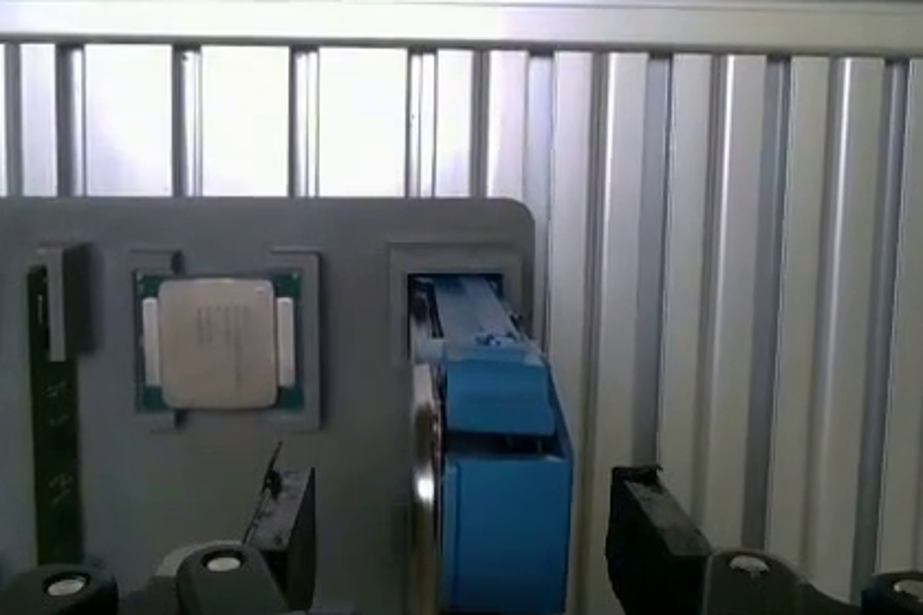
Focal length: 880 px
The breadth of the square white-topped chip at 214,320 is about thirty-six millimetres.
